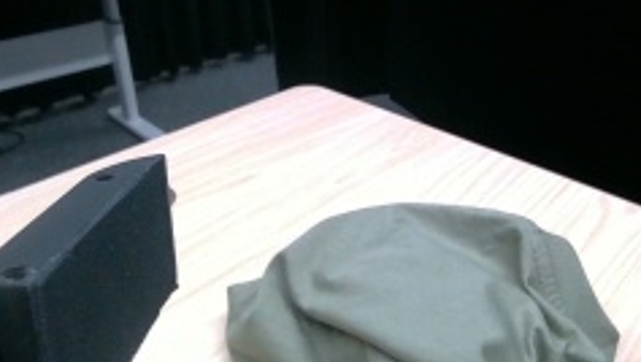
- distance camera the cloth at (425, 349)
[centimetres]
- Depth: 22.1cm.
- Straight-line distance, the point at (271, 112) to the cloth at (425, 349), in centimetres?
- It's about 39.5cm.
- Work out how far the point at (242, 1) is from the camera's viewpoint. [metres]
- Around 2.653m.
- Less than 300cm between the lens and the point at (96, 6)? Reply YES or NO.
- YES.
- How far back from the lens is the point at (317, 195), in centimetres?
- Roughly 45.1cm.
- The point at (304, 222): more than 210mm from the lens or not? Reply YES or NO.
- YES.
